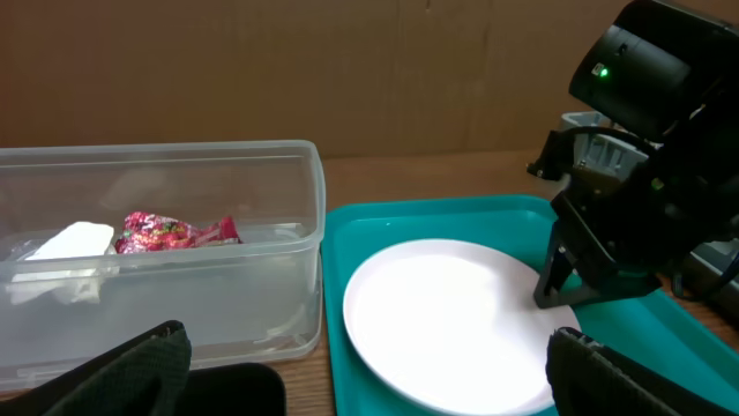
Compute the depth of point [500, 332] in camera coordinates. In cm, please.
30.4 centimeters.
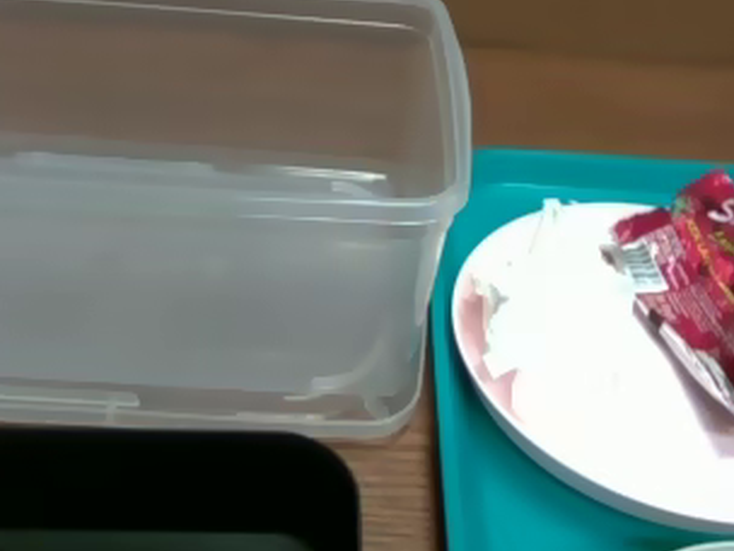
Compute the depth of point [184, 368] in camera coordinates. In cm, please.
28.6 centimeters.
